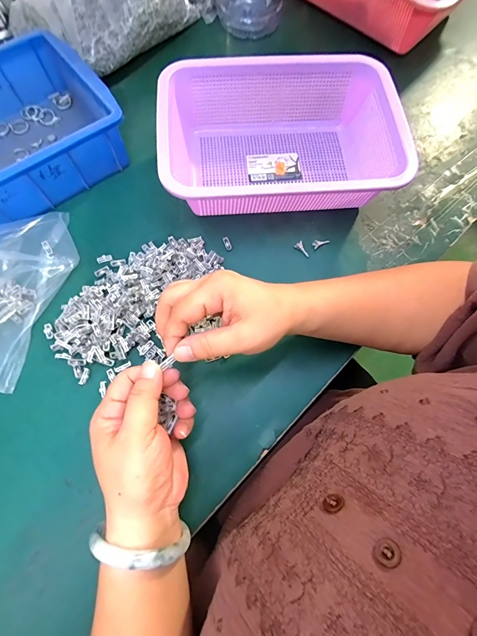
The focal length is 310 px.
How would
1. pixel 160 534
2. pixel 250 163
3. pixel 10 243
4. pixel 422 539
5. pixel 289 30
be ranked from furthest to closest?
pixel 289 30
pixel 250 163
pixel 10 243
pixel 160 534
pixel 422 539

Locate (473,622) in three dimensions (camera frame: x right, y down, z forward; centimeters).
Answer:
(10.1, 13.1, 13.6)

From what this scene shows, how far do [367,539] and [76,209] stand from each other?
0.42 metres

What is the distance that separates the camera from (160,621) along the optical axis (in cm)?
20.4

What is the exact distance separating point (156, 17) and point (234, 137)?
189 millimetres

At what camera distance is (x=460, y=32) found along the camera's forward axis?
1.657 feet

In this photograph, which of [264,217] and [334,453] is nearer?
[334,453]

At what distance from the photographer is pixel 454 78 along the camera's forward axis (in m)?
0.46

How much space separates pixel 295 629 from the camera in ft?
0.51

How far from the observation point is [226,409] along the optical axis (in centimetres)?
31.3

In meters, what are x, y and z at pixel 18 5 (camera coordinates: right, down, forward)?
(-0.279, -0.397, 0.399)

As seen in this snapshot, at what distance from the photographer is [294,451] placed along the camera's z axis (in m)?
0.28

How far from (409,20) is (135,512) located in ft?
2.10

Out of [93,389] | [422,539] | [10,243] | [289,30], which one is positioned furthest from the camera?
[289,30]

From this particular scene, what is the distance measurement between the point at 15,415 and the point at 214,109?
415mm

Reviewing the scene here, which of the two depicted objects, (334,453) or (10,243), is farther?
(10,243)

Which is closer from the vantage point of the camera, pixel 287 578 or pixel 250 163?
pixel 287 578

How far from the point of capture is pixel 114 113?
339mm

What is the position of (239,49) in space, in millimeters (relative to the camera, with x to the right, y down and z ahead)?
(2, -420, 493)

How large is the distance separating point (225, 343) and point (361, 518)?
0.14 m

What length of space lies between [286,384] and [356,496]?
136mm

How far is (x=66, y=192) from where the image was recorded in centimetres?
37.4

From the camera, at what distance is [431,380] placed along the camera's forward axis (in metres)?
0.24
